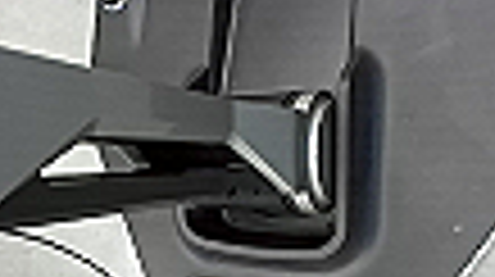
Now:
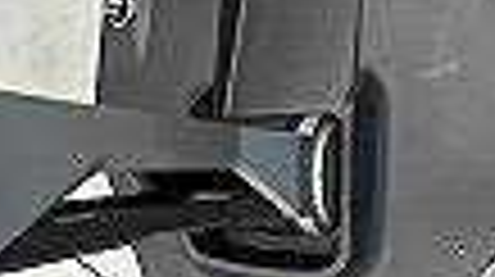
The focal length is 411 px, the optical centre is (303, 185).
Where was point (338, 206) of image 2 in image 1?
[333, 184]
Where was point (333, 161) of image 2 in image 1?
[329, 138]
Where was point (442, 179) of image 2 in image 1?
[438, 156]
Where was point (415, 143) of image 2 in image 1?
[411, 120]
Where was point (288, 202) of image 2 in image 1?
[284, 178]
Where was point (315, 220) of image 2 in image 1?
[311, 196]
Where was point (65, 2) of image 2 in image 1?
out of view
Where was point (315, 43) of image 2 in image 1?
[311, 24]
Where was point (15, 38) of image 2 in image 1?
[10, 29]
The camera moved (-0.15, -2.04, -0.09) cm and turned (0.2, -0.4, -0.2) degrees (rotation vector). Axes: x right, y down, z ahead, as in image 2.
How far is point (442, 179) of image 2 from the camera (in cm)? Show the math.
Match in image 1: (438, 156)
Lens distortion: small
Without the rotation = (438, 156) rotated by (-0.2, 0.4, 0.2) degrees = (441, 158)
Parallax in y = 158 - 179 = -21 px
Pixels from centre = 158 - 185 = -27 px
Depth = (focal length * move down - pixels from centre * move ahead) / parallax = (411 * (-2.04) - (-27) * (-0.09)) / (-21) = (-838.44 - 2.43) / (-21) = -840.87 / (-21) = 40.0 cm
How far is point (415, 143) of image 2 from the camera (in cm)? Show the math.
Match in image 1: (411, 120)
Lens distortion: small
Without the rotation = (411, 120) rotated by (-0.2, 0.4, 0.2) degrees = (414, 122)
Parallax in y = 122 - 143 = -21 px
Pixels from centre = 122 - 185 = -63 px
Depth = (focal length * move down - pixels from centre * move ahead) / parallax = (411 * (-2.04) - (-63) * (-0.09)) / (-21) = (-838.44 - 5.67) / (-21) = -844.11 / (-21) = 40.2 cm
